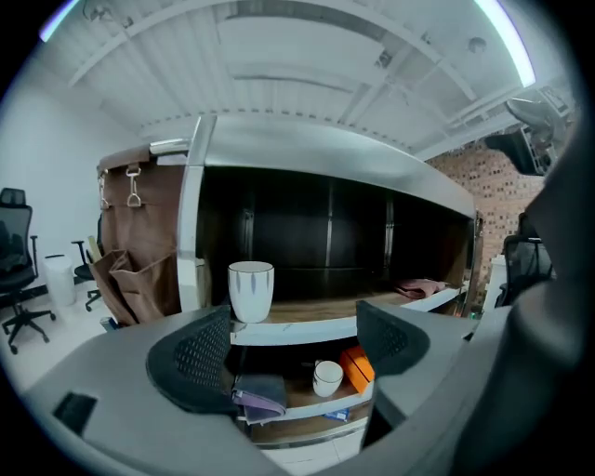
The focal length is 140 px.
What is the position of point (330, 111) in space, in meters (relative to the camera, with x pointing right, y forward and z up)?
(0.594, 1.833, 2.051)

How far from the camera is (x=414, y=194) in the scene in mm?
201

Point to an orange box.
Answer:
(355, 366)

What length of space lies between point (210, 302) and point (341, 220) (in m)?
0.609

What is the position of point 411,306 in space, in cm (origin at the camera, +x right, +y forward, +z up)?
(26.6, 24.5, -16.3)

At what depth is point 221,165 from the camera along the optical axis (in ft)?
0.514

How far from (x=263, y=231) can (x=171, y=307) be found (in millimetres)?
465

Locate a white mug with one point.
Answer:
[326, 377]

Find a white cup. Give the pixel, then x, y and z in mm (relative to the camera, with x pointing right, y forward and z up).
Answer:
[250, 290], at (-68, 203, -86)

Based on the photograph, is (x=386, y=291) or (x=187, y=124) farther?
(x=187, y=124)

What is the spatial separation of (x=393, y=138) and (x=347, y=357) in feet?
11.553

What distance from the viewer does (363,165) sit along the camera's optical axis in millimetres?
182

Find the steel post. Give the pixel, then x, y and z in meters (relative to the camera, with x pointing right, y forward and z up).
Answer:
(193, 232), at (-0.126, 0.154, 0.003)

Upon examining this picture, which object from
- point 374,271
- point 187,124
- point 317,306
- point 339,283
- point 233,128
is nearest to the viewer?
point 233,128

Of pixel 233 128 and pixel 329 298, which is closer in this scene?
pixel 233 128

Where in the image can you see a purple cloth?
(256, 394)

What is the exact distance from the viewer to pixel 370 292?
344mm

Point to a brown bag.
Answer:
(139, 251)

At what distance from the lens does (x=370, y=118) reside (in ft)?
5.990

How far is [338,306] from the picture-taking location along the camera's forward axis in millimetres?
272

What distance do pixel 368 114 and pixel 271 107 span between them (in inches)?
63.37

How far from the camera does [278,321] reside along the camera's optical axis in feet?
0.693

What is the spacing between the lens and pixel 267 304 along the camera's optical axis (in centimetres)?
21.9
